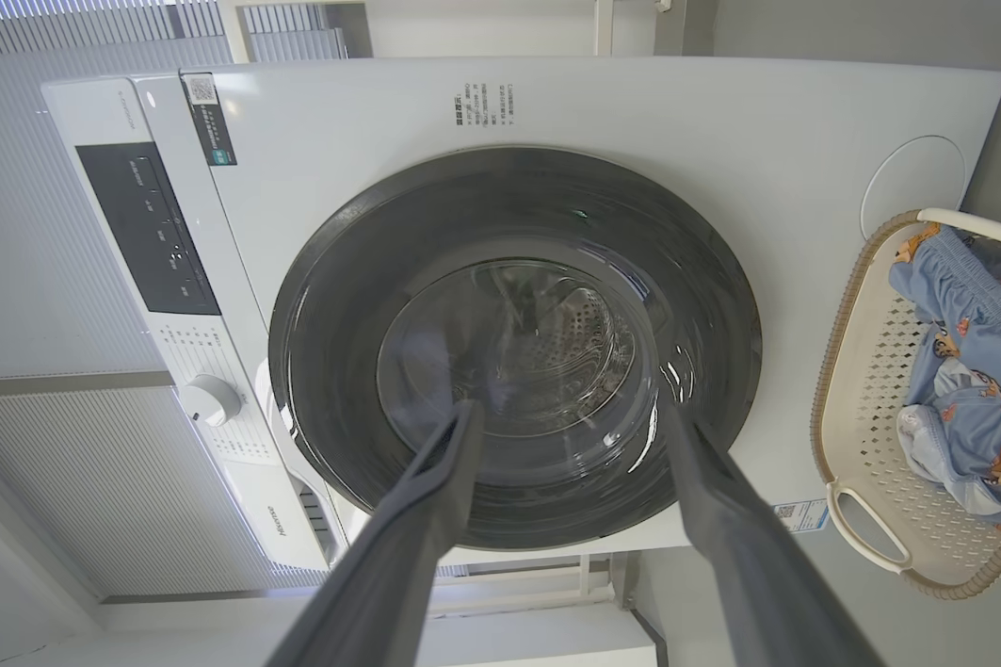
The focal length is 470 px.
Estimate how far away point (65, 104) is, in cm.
31.6
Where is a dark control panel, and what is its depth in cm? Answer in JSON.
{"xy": [146, 231], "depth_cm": 37.0}
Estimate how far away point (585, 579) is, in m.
1.719
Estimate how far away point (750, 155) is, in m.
0.382
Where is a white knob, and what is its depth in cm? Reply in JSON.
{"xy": [209, 400], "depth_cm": 44.6}
